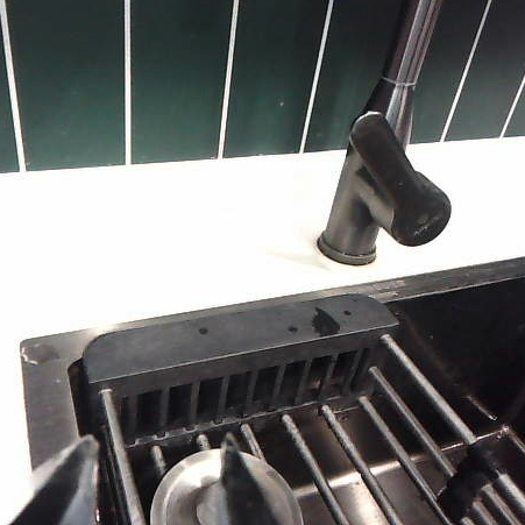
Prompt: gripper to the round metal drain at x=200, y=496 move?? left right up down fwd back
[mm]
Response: right 3 mm, down 194 mm, forward 133 mm

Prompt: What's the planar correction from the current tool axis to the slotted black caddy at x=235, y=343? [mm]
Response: right 23 mm, down 134 mm

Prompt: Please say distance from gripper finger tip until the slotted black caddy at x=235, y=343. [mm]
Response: 239 mm

